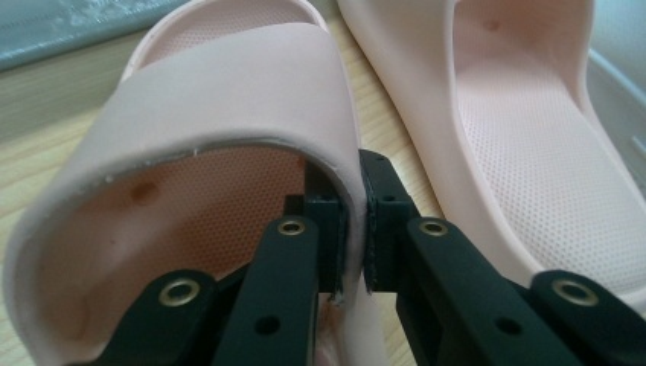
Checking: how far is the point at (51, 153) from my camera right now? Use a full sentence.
The depth at the point at (51, 153) is 15.1 centimetres.

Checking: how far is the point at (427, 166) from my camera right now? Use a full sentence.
The depth at the point at (427, 166) is 16.4 centimetres.

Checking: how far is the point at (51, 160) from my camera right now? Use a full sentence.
The depth at the point at (51, 160) is 14.9 centimetres.

